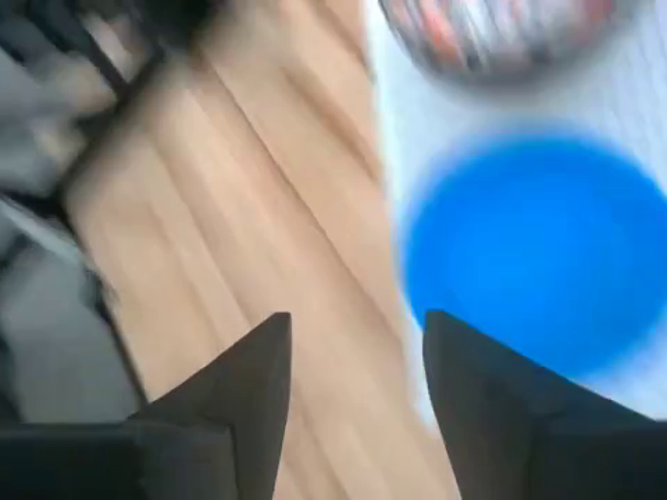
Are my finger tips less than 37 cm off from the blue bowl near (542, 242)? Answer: yes
